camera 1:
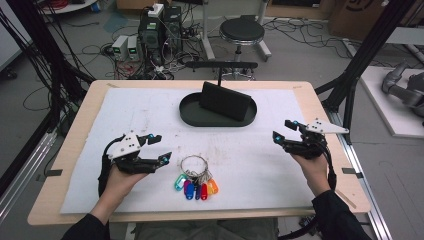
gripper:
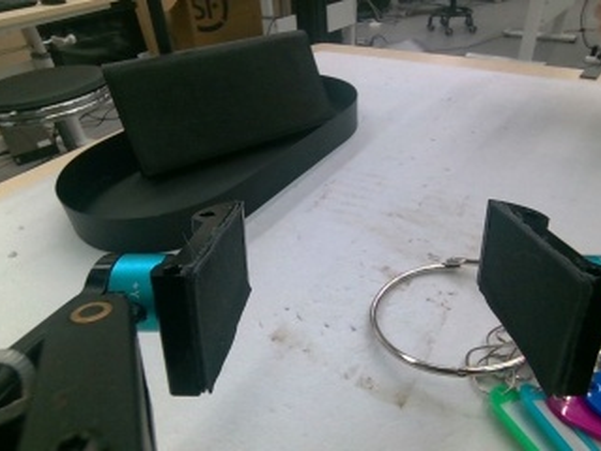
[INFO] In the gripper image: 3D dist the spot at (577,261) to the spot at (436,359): 131 mm
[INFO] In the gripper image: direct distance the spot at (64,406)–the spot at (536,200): 309 mm
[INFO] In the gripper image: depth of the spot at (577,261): 72 mm
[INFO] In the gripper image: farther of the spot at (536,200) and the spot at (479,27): the spot at (479,27)
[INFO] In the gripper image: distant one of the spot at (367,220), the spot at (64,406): the spot at (367,220)
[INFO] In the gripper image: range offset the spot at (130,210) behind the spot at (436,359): 132 mm
